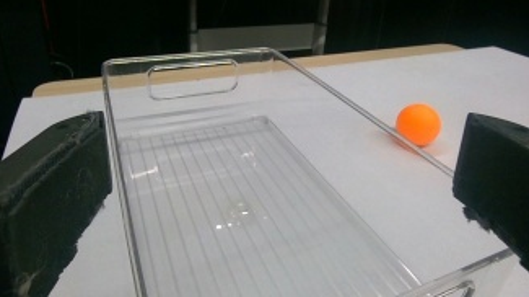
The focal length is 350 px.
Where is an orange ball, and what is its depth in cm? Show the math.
Location: (419, 121)
Endpoints: (402, 111), (436, 134)
Apparent size = sqrt((436 - 402)^2 + (134 - 111)^2) = 41 px
Physical size ≈ 3.7 cm
Depth = focal length * physical size / apparent size = 350 * 3.7 / 41 = 31.6 cm
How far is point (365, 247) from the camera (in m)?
0.234
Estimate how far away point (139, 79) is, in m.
0.315
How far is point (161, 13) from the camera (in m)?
1.724
